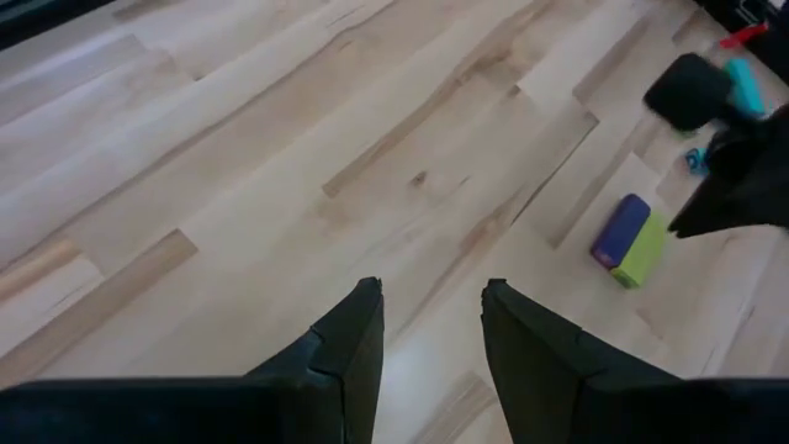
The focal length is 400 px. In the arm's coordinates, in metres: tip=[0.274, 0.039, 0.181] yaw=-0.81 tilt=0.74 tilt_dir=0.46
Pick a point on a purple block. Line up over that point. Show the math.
Purple block: pixel (612, 246)
Where the gripper would land: (342, 343)
Offset right in the image ≈ 0.231 m
Offset up in the image ≈ 0.084 m
Image right, in the arm's axes = (cos(yaw), sin(yaw)) = (cos(-0.81), sin(-0.81)) = (0.689, -0.724)
Image up, in the arm's axes = (-sin(yaw), cos(yaw)) = (0.724, 0.689)
Move = offset right · image right + offset up · image up = 0.231 · (0.689, -0.724) + 0.084 · (0.724, 0.689) = (0.220, -0.109) m
New position = tip + move = (0.274, 0.039) + (0.220, -0.109) = (0.494, -0.070) m
Distance to move = √(0.220² + (-0.109)²) = 0.246 m
Lined up before moving (within 0.02 m)? 0.246 ≥ 0.02, so no
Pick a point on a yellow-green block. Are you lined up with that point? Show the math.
Yellow-green block: pixel (642, 258)
Where the gripper would land: (342, 343)
Offset right in the image ≈ 0.261 m
Offset up in the image ≈ 0.075 m
Image right, in the arm's axes = (cos(yaw), sin(yaw)) = (cos(-0.81), sin(-0.81)) = (0.689, -0.724)
Image up, in the arm's axes = (-sin(yaw), cos(yaw)) = (0.724, 0.689)
Move = offset right · image right + offset up · image up = 0.261 · (0.689, -0.724) + 0.075 · (0.724, 0.689) = (0.234, -0.137) m
New position = tip + move = (0.274, 0.039) + (0.234, -0.137) = (0.508, -0.098) m
Distance to move = √(0.234² + (-0.137)²) = 0.271 m
Lined up (within 0.02 m)? 0.271 ≥ 0.02, so no
